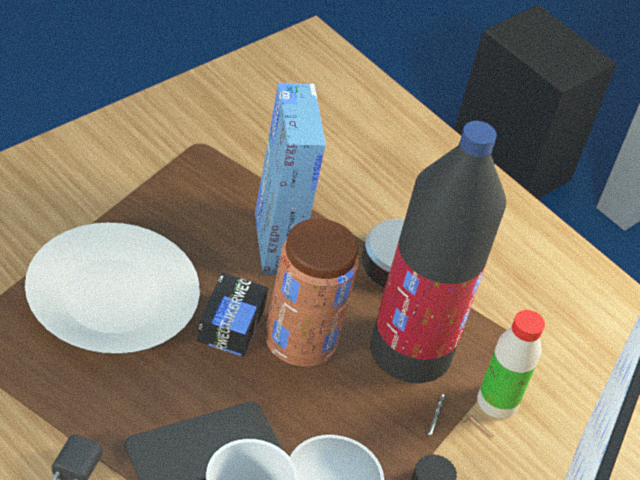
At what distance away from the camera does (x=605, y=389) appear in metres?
1.258

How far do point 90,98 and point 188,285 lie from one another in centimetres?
159.4

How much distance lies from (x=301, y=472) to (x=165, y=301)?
0.807 ft

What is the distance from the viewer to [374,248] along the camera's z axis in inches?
62.17

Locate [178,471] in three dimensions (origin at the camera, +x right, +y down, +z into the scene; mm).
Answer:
(-133, 218, 1377)

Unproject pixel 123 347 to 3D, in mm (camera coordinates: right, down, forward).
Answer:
(-195, 107, 1456)

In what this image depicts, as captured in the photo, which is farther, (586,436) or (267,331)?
(267,331)

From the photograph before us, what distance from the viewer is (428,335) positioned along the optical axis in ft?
4.755

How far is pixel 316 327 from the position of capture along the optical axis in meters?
1.446

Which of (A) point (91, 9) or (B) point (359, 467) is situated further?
(A) point (91, 9)

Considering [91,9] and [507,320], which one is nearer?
[507,320]

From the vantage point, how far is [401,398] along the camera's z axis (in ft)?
4.885

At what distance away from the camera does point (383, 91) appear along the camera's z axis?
1.819m

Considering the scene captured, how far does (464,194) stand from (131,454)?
0.397m

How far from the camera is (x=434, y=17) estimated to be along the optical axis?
134.62 inches

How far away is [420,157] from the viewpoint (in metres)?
1.746

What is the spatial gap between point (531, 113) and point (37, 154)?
143.0 centimetres

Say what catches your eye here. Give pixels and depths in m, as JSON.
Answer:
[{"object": "jar", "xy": [311, 292], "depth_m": 1.409}, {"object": "plate", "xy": [112, 287], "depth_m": 1.525}]
